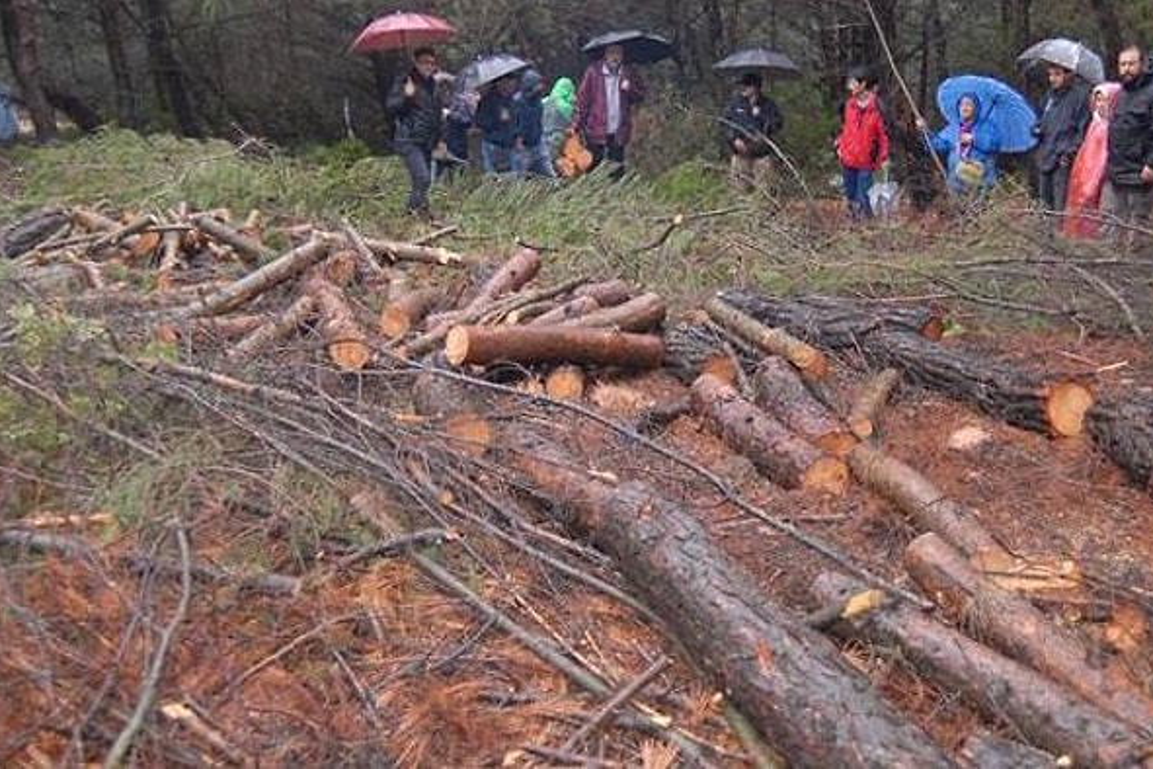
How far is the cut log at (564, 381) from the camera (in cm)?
619.5
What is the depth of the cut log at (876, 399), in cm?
580.5
